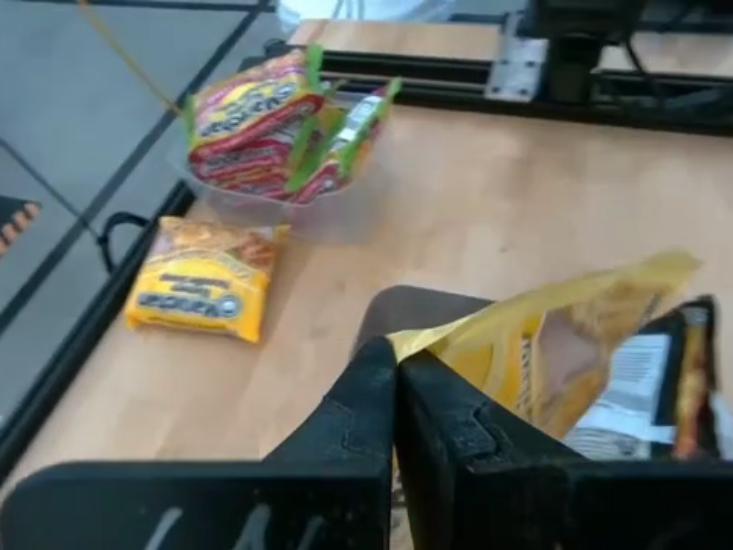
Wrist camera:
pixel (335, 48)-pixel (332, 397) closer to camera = pixel (332, 397)
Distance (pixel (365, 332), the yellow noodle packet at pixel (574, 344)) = 8.8 inches
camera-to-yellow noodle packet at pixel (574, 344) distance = 5.2 inches
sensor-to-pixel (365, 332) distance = 13.7 inches
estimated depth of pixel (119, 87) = 90.9 inches
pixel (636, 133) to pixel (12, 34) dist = 137.1 inches
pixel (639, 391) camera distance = 10.3 inches
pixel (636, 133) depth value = 20.7 inches
